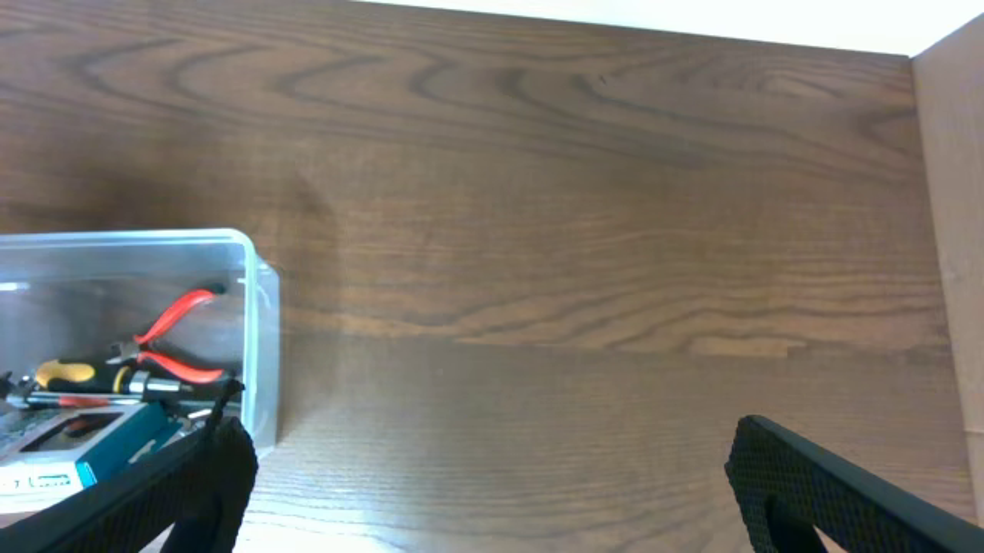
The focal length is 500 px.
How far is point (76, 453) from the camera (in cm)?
32.2
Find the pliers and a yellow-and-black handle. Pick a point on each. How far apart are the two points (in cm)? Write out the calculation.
Pliers: pixel (134, 347), depth ≈ 42.5 cm
Yellow-and-black handle: pixel (66, 375), depth ≈ 39.9 cm
Difference across the image ≈ 4.1 cm
Depth difference = 42.5 − 39.9 = 2.6 cm
Total distance = √(difference across the image² + depth difference²) = √(4.1² + 2.6²) = 4.9 cm
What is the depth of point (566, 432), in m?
0.454
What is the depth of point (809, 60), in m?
0.554
